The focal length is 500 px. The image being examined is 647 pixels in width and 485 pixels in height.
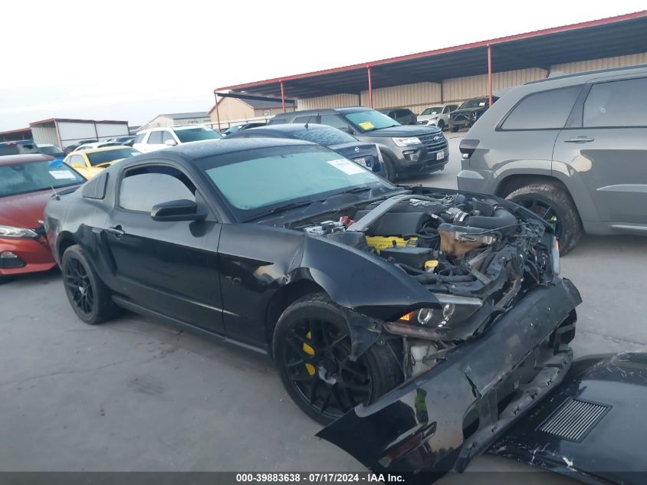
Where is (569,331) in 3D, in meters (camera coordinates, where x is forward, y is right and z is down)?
(3.18, 1.56, 0.56)

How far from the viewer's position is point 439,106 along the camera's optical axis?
26.8 metres

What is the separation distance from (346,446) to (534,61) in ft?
95.0

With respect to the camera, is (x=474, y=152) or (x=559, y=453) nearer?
(x=559, y=453)

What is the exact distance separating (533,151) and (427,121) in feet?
68.3

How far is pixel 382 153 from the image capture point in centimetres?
1018

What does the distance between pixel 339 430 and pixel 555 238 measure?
2164mm

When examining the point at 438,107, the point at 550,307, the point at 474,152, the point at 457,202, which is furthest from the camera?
the point at 438,107

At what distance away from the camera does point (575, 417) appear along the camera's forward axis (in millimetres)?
2427

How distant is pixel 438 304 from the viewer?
2.28 meters

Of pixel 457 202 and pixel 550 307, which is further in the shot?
pixel 457 202

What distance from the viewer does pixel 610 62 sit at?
85.6 ft

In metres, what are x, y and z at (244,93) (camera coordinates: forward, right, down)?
(30.78, -4.83, -9.18)

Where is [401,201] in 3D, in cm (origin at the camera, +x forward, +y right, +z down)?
(356, 55, -29)

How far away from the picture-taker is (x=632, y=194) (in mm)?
4627

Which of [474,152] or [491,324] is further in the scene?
[474,152]

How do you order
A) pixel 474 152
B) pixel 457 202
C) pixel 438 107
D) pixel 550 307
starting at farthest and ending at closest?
pixel 438 107
pixel 474 152
pixel 457 202
pixel 550 307

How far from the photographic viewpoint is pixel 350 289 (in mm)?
2447

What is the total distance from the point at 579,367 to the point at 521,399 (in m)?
0.65

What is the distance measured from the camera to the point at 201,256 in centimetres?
330

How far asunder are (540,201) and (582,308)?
1.50 m

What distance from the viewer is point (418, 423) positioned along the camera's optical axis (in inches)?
82.3

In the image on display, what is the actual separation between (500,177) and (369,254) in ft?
10.9
